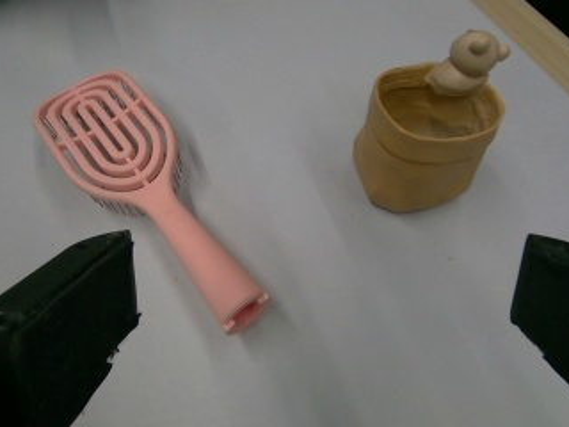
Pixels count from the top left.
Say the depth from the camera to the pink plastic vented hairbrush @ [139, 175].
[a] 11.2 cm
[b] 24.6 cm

b

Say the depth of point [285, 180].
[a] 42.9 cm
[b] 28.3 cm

b

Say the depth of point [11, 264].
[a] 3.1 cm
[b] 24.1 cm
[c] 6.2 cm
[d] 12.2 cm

b

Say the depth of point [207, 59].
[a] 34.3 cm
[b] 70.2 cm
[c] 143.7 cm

a

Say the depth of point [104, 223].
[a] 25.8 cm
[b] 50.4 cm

a

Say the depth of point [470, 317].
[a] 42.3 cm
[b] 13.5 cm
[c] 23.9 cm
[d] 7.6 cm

c

